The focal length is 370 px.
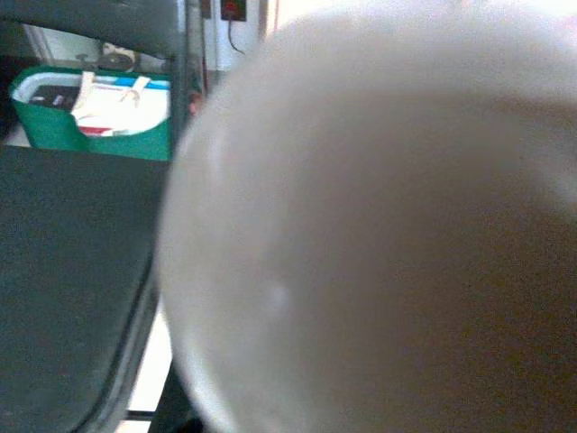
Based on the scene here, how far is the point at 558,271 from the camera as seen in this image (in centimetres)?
8.5

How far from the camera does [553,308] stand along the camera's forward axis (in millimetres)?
82

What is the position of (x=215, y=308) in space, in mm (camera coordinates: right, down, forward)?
(-21, 24, 96)

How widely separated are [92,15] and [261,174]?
343mm

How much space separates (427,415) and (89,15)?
41.9 cm

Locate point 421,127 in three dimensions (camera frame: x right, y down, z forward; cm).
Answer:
(3.6, -2.6, 10.2)

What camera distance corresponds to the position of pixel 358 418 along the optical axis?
0.240 feet

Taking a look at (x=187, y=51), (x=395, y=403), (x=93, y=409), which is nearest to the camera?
(x=395, y=403)

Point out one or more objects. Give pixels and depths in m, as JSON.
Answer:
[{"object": "green bin", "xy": [90, 113], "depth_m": 0.836}]

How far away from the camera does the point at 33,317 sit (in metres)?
0.343

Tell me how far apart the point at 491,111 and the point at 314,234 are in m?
0.064

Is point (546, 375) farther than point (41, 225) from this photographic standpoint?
No

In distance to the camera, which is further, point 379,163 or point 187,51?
point 187,51

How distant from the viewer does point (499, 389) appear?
2.99 inches

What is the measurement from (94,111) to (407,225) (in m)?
0.937

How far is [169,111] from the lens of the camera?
1.216ft

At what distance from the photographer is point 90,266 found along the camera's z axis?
38.7cm

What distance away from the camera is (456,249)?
0.283ft
